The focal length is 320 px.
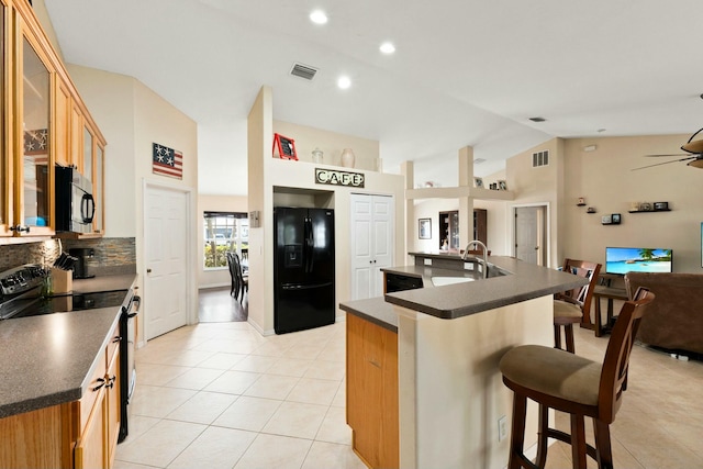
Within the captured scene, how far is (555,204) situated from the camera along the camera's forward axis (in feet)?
20.3

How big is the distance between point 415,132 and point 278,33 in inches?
125

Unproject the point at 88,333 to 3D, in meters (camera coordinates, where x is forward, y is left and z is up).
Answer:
(1.34, 1.11, -0.42)

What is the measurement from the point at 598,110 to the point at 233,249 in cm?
804

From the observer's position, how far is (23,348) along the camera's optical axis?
3.81ft

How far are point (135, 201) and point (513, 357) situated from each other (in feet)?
12.7

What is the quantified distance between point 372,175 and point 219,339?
313 cm

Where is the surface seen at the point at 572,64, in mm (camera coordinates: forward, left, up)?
(2760, -1933, 1487)

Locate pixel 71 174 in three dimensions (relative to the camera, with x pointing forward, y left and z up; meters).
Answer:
(1.79, 1.59, 0.34)

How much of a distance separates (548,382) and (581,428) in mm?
243

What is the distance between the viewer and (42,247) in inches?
106

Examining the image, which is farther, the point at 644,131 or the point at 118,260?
the point at 644,131

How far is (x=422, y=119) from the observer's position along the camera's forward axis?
502 centimetres

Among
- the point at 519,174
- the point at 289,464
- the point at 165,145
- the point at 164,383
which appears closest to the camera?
the point at 289,464

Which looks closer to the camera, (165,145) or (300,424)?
(300,424)

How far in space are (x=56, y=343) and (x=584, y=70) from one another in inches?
162

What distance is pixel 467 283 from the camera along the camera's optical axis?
61.1 inches

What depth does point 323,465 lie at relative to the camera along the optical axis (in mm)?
1739

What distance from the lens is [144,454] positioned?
6.01ft

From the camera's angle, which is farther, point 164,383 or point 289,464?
point 164,383

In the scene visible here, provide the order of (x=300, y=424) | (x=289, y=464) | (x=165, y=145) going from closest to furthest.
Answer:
1. (x=289, y=464)
2. (x=300, y=424)
3. (x=165, y=145)

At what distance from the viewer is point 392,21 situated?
2.40 meters

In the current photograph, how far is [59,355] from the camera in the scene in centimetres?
110
